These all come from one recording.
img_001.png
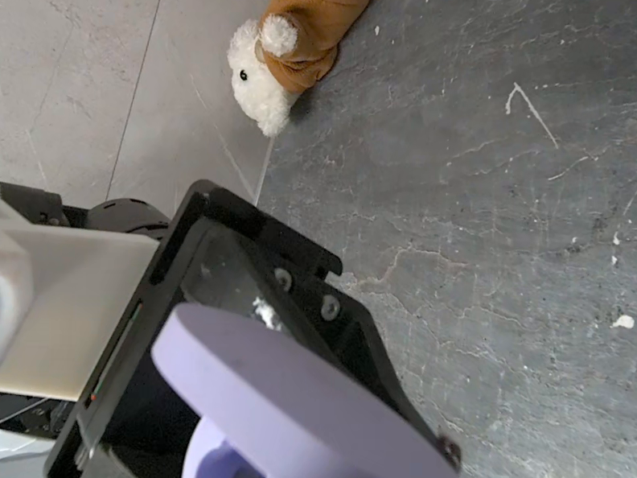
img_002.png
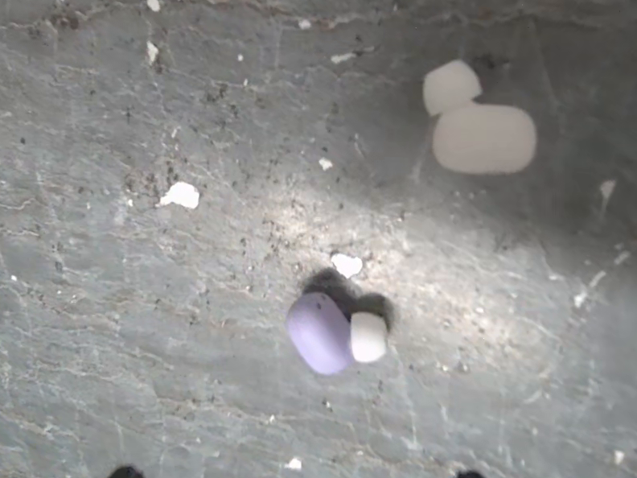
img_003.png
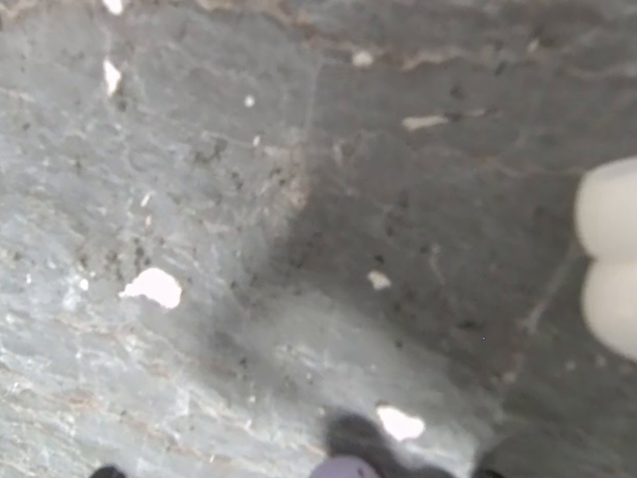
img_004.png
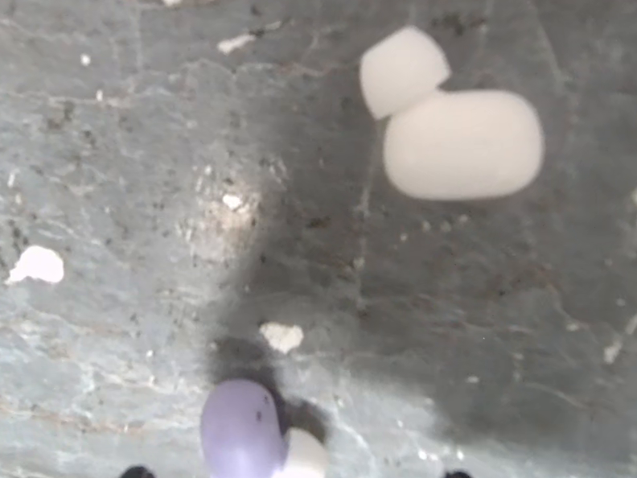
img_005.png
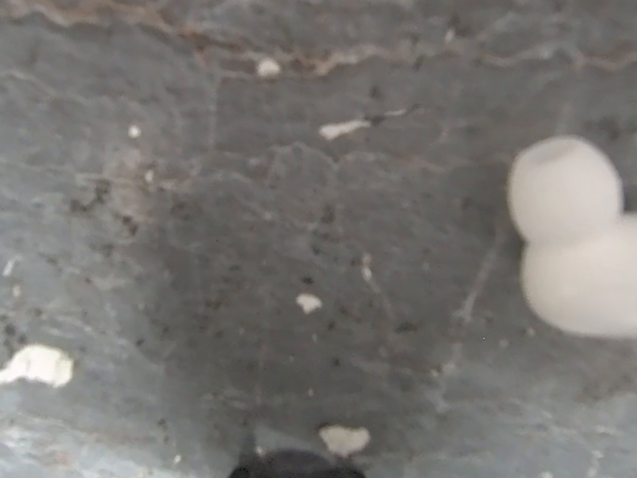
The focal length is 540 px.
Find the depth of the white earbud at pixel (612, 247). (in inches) 2.5 in.
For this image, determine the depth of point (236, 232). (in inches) 3.0 in.
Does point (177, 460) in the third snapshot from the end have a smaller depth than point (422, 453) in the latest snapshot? No.
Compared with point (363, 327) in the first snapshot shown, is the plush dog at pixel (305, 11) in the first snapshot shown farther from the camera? Yes.
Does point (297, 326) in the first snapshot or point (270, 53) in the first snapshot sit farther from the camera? Point (270, 53) in the first snapshot.
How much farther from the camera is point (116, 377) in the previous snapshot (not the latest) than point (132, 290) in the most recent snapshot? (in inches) 1.5 in.
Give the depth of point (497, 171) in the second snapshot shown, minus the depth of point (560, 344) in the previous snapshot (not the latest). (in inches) 0.8 in.
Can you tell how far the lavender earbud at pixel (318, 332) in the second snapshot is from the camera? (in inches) 5.7 in.
